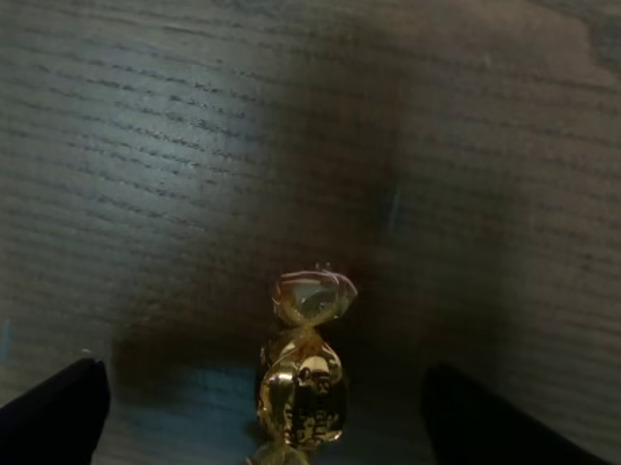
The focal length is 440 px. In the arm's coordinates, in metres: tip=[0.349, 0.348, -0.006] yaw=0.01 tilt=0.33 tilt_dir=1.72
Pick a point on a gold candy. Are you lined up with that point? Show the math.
Gold candy: pixel (303, 372)
Spot straight below the gripper: (276, 361)
Offset right in the image ≈ 0.007 m
Offset up in the image ≈ 0.001 m
Image right, in the arm's axes = (cos(yaw), sin(yaw)) = (cos(0.01), sin(0.01)) = (1.000, 0.010)
Image up, in the arm's axes = (-sin(yaw), cos(yaw)) = (-0.010, 1.000)
Move = offset right × image right + offset up × image up = 0.007 × (1.000, 0.010) + 0.001 × (-0.010, 1.000) = (0.007, 0.001) m
New position = tip + move = (0.349, 0.348) + (0.007, 0.001) = (0.356, 0.349) m
Length of the move = √(0.007² + 0.001²) = 0.007 m
Lined up (within 0.02 m)? 0.007 < 0.02, so yes
